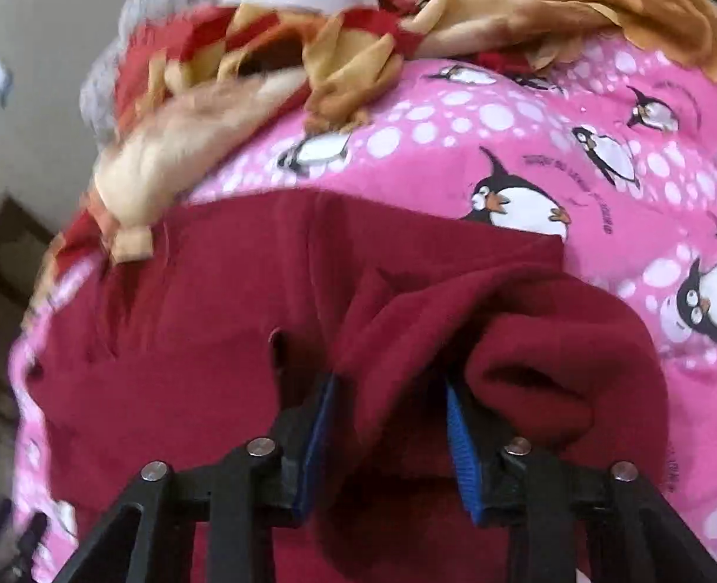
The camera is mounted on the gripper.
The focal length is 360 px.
The photo places the point at x=576, y=85 at a depth of 24.2 cm.
The estimated depth of the point at x=386, y=476 from the camera is 10.5 cm.
From the lens, the point at x=330, y=286 is about 15.2 cm away.
